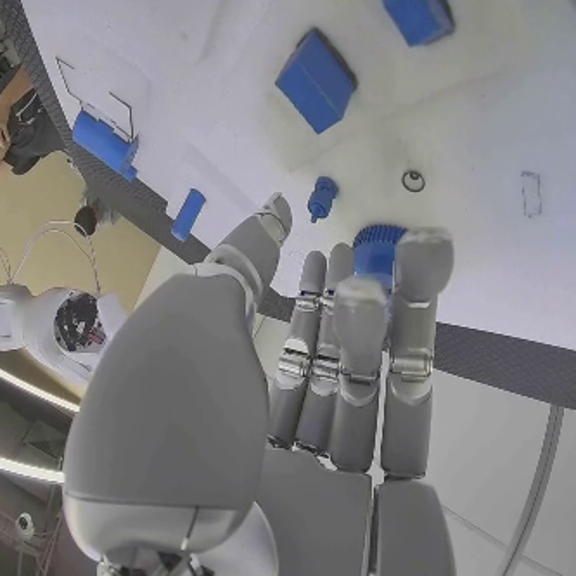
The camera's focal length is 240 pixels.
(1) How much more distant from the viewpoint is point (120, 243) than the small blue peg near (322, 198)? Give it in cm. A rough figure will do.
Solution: The gap is 224cm.
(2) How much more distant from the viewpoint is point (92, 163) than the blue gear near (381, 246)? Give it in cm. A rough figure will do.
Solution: The gap is 18cm.
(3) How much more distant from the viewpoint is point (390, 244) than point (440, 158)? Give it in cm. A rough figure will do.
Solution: The gap is 4cm.
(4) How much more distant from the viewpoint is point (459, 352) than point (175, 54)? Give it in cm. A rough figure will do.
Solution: The gap is 13cm.
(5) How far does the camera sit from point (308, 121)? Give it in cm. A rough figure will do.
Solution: Roughly 7cm from the viewpoint.
